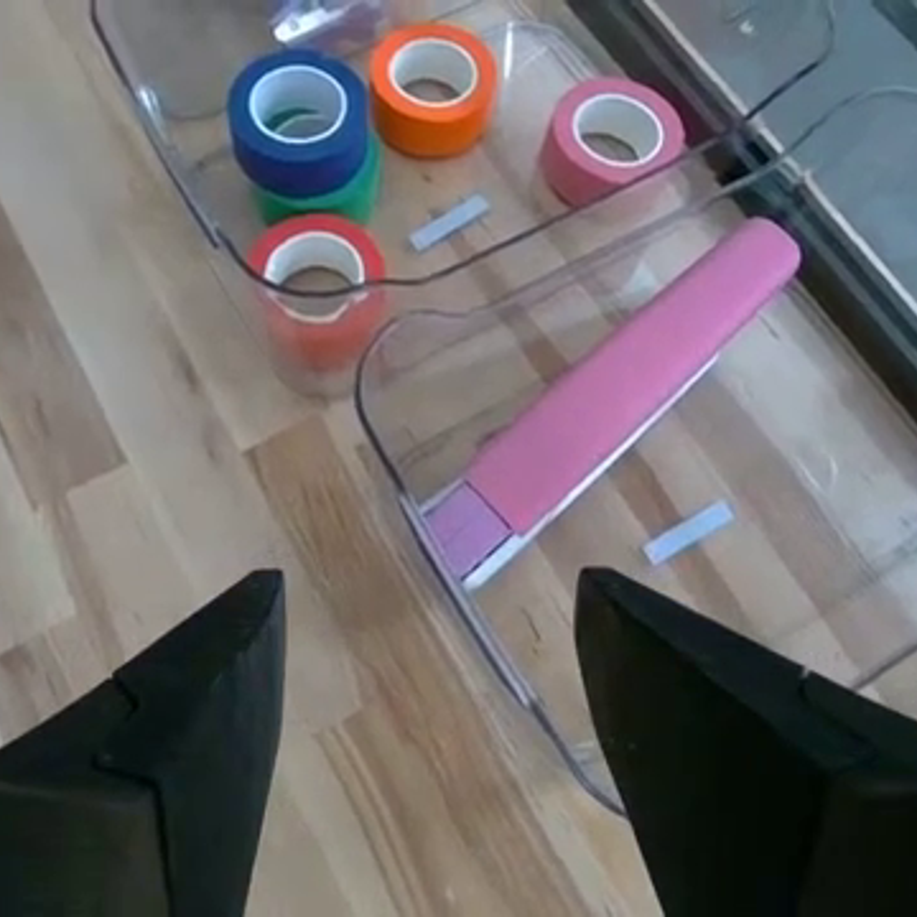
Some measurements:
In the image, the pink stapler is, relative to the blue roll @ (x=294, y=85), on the right.
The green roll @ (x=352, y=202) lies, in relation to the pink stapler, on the left side of it in the image.
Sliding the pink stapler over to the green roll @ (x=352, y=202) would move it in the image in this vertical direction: up.
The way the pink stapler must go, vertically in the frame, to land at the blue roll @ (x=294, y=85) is up.
